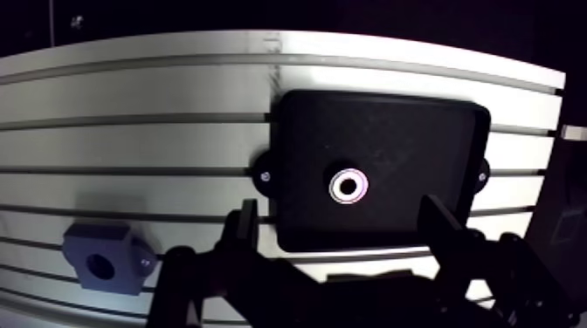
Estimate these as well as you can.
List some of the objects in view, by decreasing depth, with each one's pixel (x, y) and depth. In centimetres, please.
- purple plastic block: [103, 258], 31.4 cm
- silver metal ring: [348, 186], 30.0 cm
- black tray: [408, 148], 29.4 cm

